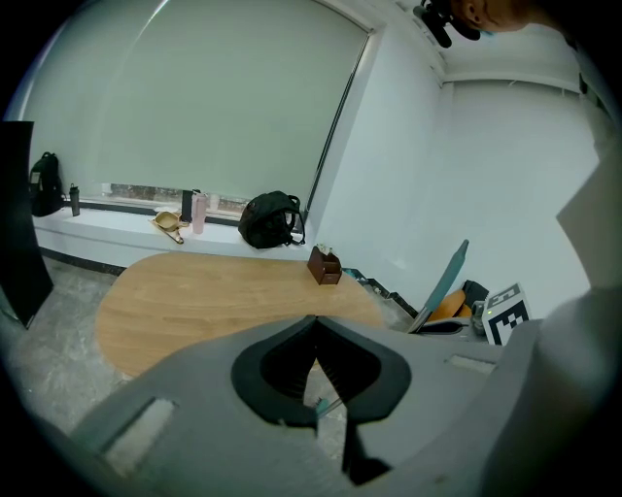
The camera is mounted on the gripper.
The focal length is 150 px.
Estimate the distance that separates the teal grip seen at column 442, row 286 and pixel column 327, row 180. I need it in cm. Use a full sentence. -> The distance separating the teal grip seen at column 442, row 286 and pixel column 327, row 180 is roughly 99.7 centimeters.
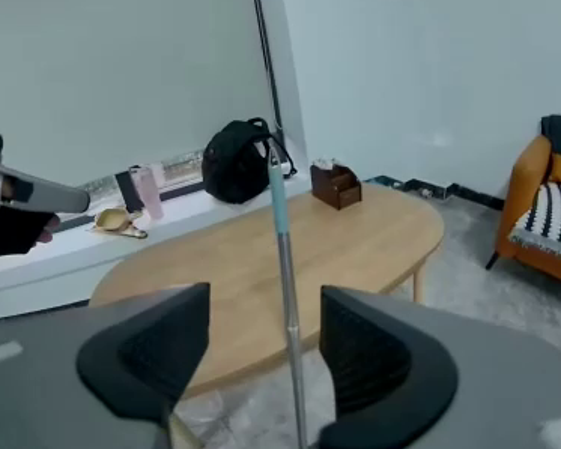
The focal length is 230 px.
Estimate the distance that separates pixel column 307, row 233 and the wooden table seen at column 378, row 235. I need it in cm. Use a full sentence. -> The distance separating pixel column 307, row 233 and the wooden table seen at column 378, row 235 is roughly 18.9 centimeters.
